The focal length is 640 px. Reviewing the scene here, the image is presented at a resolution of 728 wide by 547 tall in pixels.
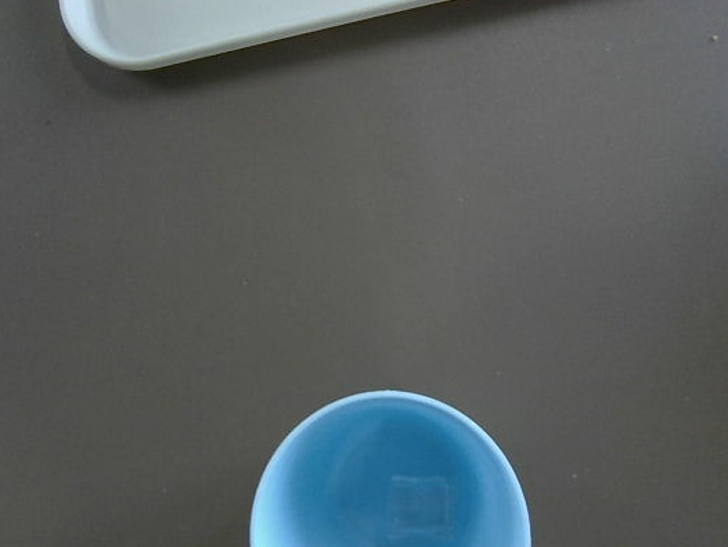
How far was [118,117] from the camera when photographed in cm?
28.9

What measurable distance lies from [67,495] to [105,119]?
161 millimetres

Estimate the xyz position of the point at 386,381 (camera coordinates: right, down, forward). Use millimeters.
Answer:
(9, 45, 262)

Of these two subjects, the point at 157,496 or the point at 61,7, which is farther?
the point at 61,7

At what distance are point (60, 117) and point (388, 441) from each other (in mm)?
202

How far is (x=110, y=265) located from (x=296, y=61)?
121 mm

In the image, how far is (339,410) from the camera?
0.744ft

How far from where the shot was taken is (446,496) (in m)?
0.244

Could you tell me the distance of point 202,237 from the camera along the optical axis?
10.92 inches

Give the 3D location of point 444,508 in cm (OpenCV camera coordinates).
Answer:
(3.1, 9.1, 24.3)

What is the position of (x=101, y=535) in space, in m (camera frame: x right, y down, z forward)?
(-0.106, 0.106, 0.259)

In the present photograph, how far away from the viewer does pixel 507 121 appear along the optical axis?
0.277 meters

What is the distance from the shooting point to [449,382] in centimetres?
26.0

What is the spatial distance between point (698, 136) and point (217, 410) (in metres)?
0.233

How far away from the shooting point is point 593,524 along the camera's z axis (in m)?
0.247

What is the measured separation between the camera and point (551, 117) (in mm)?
277

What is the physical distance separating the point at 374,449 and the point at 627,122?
17.4cm

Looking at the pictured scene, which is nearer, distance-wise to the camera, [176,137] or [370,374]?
[370,374]

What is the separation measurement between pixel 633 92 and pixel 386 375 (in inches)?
6.37

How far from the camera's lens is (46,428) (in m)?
0.268
